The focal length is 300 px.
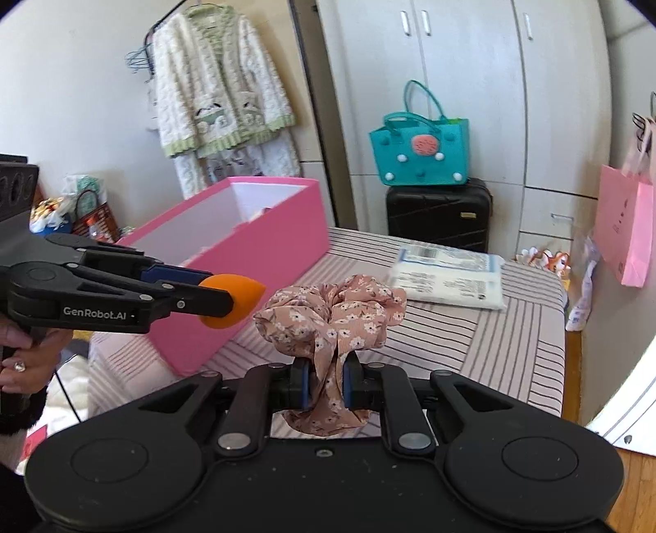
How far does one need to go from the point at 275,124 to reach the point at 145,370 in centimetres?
113.8

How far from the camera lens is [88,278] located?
13.3cm

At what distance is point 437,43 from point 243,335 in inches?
41.93

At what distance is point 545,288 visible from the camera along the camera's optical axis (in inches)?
12.31

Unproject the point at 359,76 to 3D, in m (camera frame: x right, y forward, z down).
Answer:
(0.133, 0.934, -0.765)

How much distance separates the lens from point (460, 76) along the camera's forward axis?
2.550 feet

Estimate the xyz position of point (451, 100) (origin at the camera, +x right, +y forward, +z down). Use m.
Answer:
(0.442, 0.848, -0.634)

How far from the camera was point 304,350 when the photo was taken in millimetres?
120

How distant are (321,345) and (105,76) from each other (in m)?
1.742

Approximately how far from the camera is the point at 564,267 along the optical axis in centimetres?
90.3

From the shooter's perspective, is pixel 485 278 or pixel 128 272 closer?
pixel 128 272

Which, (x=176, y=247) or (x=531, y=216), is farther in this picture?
(x=531, y=216)

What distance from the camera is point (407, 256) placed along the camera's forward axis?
1.230 ft

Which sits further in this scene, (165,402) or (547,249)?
(547,249)

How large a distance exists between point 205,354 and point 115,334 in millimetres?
196

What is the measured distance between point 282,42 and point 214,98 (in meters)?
0.450

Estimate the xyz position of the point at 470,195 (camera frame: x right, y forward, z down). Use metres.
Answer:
(0.463, 0.853, -0.278)

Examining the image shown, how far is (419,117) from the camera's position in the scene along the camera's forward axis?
72.3 centimetres

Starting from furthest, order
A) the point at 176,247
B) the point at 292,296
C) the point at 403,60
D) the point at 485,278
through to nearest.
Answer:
the point at 403,60 → the point at 176,247 → the point at 485,278 → the point at 292,296

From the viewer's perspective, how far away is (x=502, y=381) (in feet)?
0.767

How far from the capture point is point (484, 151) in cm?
90.5

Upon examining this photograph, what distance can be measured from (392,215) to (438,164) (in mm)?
233

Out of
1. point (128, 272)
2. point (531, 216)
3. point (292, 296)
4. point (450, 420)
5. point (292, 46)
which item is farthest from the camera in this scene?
point (292, 46)
